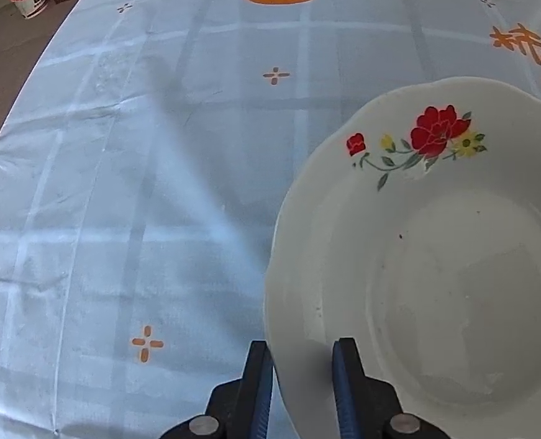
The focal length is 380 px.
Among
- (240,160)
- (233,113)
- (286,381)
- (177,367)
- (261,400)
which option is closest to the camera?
(261,400)

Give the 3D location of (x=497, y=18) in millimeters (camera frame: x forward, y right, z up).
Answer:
(318, 238, 225)

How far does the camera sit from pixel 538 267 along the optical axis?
139mm

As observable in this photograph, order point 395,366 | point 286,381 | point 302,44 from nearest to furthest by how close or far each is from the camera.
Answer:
point 286,381 < point 395,366 < point 302,44

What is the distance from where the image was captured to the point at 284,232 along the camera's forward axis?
12.6cm

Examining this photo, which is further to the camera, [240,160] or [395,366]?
[240,160]

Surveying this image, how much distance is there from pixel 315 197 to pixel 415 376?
0.262 feet

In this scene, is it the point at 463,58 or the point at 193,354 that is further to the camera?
the point at 463,58

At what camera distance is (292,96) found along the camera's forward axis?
27.9 cm

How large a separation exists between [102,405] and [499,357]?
0.702 feet

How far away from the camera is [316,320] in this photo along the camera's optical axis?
4.89 inches

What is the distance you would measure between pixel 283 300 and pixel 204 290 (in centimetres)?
10.7

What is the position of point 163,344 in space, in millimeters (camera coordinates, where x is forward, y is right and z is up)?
(206, -62, -71)

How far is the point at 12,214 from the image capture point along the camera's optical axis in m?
0.265

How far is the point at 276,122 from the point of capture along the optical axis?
26.8cm

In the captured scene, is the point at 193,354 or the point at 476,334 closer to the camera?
the point at 476,334

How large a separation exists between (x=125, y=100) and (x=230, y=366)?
234 millimetres

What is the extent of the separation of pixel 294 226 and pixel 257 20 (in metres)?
0.283

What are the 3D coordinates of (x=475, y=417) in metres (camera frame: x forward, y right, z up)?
(0.123, 0.082, -0.079)

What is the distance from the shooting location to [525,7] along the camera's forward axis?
0.332 meters

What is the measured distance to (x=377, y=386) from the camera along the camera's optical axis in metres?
0.089

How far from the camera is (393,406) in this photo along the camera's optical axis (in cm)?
8.1

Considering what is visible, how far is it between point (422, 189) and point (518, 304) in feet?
0.220
